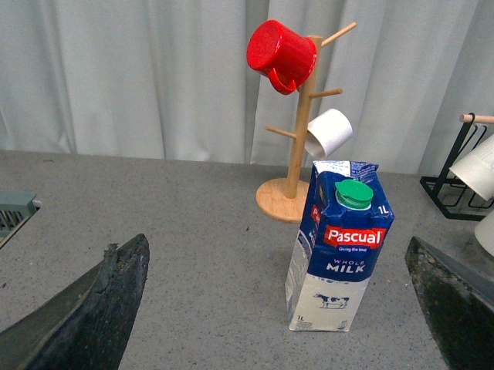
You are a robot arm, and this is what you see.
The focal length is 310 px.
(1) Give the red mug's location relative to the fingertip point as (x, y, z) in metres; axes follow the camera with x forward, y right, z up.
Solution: (0.287, 0.037, 0.188)
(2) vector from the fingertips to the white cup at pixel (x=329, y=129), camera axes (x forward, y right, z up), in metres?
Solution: (0.406, 0.128, 0.118)
